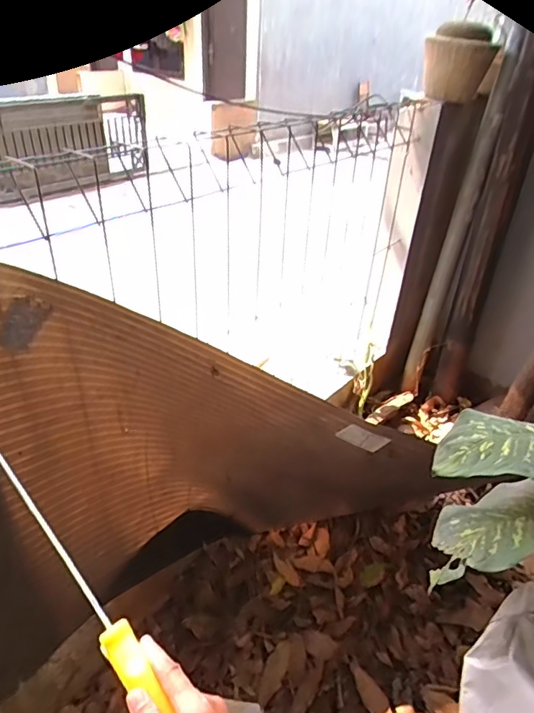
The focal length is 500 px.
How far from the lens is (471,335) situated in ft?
6.37

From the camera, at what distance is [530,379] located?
1825mm

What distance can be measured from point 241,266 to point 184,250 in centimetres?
18.0

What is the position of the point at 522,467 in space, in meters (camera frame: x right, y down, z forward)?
(0.406, 0.177, 0.788)

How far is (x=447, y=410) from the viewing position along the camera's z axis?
1979 mm

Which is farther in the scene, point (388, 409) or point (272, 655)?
point (388, 409)

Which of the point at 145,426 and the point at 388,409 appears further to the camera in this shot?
the point at 388,409

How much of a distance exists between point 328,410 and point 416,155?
1.06 metres

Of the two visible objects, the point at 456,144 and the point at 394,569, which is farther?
the point at 456,144

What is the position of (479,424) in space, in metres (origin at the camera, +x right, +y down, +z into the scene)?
(0.382, 0.122, 0.890)

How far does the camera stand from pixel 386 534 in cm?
152.8

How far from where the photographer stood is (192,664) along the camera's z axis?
134.3cm

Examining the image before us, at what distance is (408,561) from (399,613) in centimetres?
15.6

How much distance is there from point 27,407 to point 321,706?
0.94 meters

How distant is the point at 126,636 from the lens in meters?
0.47

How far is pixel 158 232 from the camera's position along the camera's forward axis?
931 millimetres

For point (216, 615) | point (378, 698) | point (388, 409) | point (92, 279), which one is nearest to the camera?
point (92, 279)

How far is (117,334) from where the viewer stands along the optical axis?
851mm

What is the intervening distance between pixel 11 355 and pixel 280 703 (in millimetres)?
1018

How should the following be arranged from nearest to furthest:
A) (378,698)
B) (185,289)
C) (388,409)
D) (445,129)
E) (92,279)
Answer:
1. (92,279)
2. (185,289)
3. (378,698)
4. (445,129)
5. (388,409)

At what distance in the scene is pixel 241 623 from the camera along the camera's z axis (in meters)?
1.32

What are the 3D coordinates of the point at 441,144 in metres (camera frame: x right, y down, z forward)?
(0.612, -0.744, 1.739)

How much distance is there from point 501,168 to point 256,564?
56.69 inches
